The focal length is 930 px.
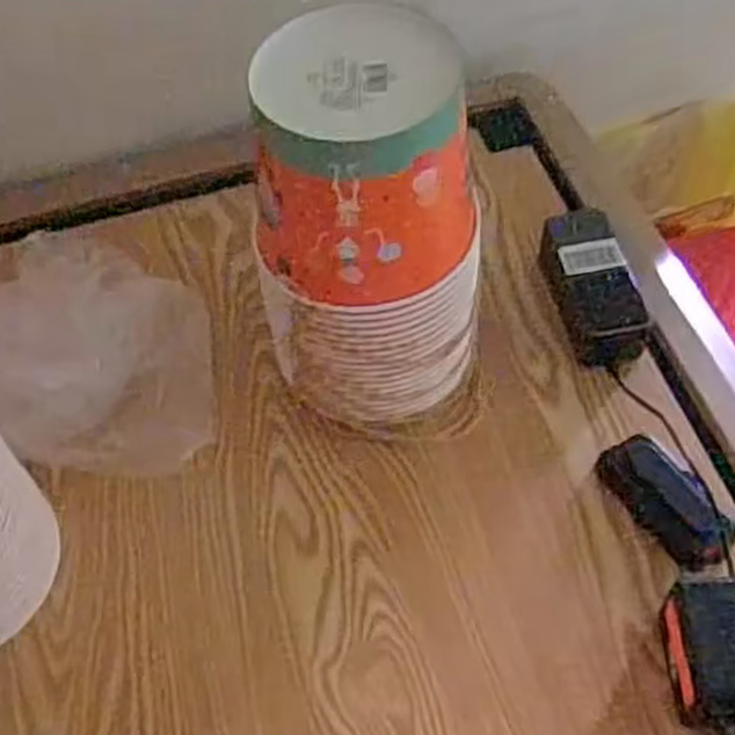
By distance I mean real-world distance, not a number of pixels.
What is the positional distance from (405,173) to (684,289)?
1.230 feet

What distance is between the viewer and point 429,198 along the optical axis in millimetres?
572

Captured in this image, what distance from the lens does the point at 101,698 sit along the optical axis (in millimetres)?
622

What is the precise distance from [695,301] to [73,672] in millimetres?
584

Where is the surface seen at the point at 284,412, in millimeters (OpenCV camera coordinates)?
(-67, 36, 741)

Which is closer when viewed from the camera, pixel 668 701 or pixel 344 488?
pixel 668 701

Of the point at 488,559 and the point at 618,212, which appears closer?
the point at 488,559

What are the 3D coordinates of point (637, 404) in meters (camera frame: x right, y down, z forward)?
(0.208, 0.029, 0.727)

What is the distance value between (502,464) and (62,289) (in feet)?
1.18

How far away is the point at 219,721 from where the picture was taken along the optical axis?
2.006ft

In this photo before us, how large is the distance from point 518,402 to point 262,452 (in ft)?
0.68

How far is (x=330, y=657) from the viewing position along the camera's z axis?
62.8 cm

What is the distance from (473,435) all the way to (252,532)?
0.614ft

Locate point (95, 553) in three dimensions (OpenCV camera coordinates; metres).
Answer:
(-0.204, 0.140, 0.684)

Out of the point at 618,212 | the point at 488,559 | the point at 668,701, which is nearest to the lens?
the point at 668,701

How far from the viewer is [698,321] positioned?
31.42 inches

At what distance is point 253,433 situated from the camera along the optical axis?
0.73 metres

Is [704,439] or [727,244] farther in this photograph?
[727,244]

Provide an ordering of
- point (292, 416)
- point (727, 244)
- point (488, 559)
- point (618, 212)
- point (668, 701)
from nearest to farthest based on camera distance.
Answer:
point (668, 701), point (488, 559), point (292, 416), point (618, 212), point (727, 244)

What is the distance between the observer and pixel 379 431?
72.3 centimetres

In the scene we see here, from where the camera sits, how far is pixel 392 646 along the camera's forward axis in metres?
0.63

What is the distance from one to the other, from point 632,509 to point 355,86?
358mm

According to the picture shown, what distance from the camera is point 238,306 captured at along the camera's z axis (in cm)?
81.0
